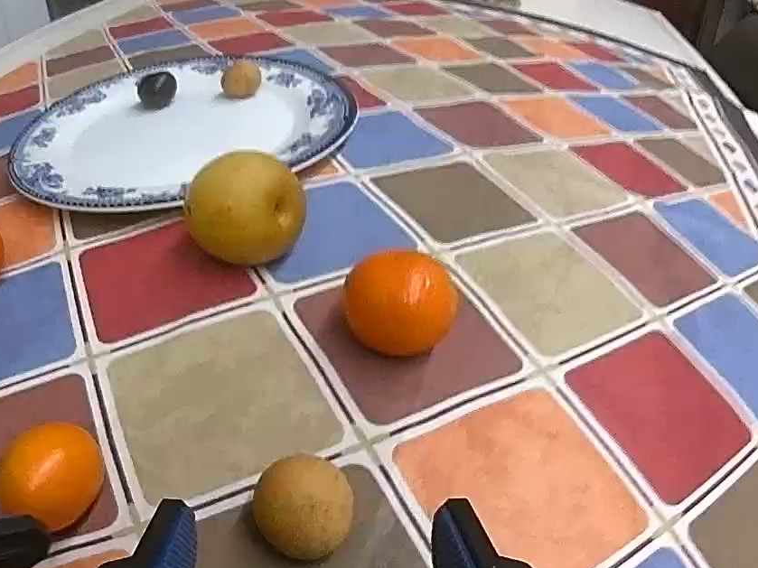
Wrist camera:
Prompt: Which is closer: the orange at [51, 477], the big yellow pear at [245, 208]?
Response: the orange

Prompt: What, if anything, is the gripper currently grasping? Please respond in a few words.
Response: Nothing appears to be grasped.

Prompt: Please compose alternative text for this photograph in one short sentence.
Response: Several round fruits and an oval patterned plate rest on a table with a colourful checkered surface.

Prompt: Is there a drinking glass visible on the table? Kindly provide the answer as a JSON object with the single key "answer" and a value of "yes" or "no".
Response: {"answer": "no"}

